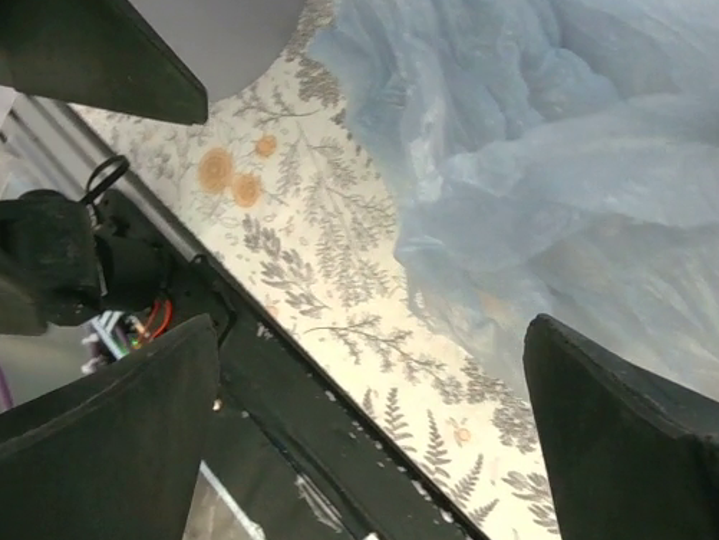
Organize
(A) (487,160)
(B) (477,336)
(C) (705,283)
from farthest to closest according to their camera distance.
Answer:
(B) (477,336) → (C) (705,283) → (A) (487,160)

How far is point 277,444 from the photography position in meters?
0.468

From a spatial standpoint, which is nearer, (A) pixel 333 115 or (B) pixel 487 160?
(B) pixel 487 160

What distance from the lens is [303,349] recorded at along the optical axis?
0.466 metres

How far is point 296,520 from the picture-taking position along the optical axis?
1.485 ft

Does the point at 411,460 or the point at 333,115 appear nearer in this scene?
the point at 411,460

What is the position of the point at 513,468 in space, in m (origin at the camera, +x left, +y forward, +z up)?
(-0.094, 0.381, -0.122)

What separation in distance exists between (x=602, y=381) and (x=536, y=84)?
249 mm

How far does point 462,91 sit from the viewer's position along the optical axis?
31.7 centimetres

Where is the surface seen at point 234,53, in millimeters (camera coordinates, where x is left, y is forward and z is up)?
(96, 475, 167)

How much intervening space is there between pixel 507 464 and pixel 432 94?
227 millimetres

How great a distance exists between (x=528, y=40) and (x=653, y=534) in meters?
0.296

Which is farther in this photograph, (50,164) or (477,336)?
(50,164)

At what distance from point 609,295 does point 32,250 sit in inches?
14.55

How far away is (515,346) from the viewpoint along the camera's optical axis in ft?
1.251

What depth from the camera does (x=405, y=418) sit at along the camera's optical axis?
1.376 ft

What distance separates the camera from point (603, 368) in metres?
0.105

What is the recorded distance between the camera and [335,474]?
1.462ft

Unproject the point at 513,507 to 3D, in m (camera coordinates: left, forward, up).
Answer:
(-0.094, 0.379, -0.145)

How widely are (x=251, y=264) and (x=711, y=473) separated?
448 millimetres

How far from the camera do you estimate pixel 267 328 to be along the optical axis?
0.486 m

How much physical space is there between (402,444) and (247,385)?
137mm

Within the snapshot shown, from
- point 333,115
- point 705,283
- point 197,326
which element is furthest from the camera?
point 333,115
